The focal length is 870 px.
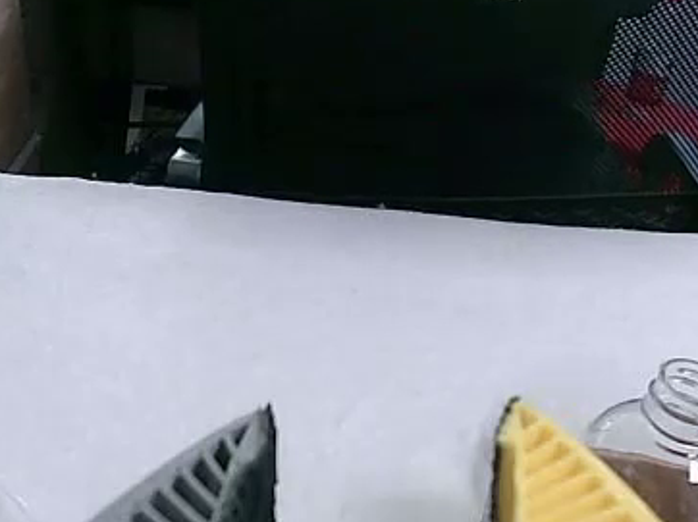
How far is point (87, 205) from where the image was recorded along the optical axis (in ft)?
1.530

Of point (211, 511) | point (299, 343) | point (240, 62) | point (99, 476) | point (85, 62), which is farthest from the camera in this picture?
point (85, 62)

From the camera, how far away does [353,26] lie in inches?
23.72

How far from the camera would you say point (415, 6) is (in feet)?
1.922

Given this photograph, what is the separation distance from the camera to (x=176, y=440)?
0.332m

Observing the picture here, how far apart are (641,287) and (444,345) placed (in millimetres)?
123

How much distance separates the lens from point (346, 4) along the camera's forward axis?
0.591 metres

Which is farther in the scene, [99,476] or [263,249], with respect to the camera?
[263,249]

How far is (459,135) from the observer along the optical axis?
26.16 inches

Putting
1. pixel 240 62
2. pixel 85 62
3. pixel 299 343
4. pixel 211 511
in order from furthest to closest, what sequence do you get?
pixel 85 62 > pixel 240 62 > pixel 299 343 > pixel 211 511

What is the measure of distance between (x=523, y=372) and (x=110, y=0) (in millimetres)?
1559

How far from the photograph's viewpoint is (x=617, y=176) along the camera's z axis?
2.239 feet

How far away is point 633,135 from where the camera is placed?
2.143 feet

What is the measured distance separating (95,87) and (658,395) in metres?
1.732

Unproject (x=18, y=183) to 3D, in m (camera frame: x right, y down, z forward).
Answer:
(-0.182, -0.043, 0.480)

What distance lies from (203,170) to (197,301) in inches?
13.64

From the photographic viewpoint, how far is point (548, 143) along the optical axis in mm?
663

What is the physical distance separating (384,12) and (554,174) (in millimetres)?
194

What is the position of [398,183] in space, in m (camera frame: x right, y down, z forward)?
(0.040, -0.062, 0.700)

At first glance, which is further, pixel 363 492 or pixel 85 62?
pixel 85 62

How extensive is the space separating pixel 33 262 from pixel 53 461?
13.2 centimetres

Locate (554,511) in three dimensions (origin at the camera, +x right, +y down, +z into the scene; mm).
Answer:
(23, 28, 97)

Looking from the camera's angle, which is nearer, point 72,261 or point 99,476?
point 99,476
